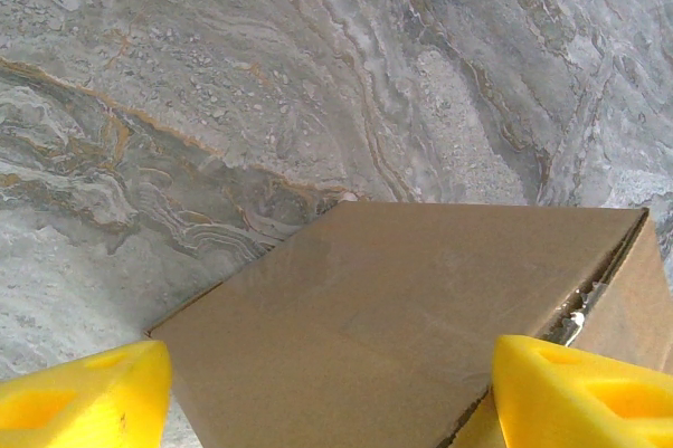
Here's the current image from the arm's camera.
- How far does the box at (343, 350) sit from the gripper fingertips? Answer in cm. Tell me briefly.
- Around 3.0 centimeters, I'd say.
